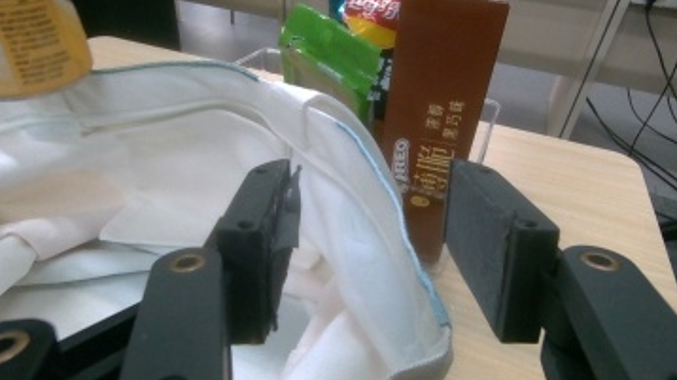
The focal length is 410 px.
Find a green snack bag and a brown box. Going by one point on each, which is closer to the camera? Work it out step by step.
Green snack bag: pixel (331, 59), depth ~ 26.3 cm
Brown box: pixel (454, 8), depth ~ 20.1 cm
Compare the depths: 20.1 < 26.3
Closer to the camera: brown box
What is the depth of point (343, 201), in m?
0.184
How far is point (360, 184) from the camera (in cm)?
16.7
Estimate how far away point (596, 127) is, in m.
1.805
